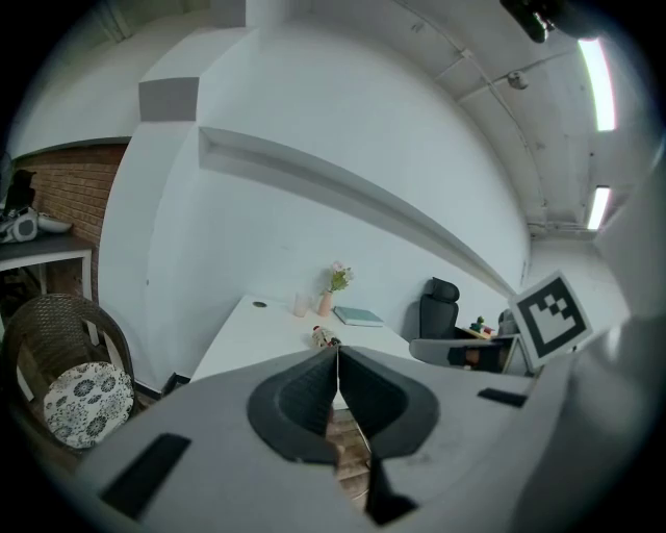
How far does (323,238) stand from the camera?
0.857m

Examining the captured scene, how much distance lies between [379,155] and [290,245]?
69.0cm

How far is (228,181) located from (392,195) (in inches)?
34.70

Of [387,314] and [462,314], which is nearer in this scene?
[387,314]

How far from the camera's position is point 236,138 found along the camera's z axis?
55.5cm

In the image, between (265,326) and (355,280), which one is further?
(355,280)

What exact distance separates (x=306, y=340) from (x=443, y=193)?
49.90 inches

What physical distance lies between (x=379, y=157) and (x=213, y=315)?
124.4 centimetres

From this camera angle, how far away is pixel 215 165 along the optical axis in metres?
0.622

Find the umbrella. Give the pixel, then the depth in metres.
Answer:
(325, 338), 0.455 metres

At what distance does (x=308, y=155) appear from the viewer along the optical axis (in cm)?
63.7

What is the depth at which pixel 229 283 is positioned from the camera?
2.367ft

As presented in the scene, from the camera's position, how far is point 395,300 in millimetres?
1079

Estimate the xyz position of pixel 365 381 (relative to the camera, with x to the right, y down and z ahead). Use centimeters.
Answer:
(1.7, 6.3, 7.4)

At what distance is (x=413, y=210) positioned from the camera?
2.953 feet

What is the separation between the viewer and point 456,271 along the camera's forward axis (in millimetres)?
1313

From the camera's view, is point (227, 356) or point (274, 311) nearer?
point (227, 356)

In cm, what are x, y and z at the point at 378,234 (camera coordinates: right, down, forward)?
(28.1, -20.1, 96.8)
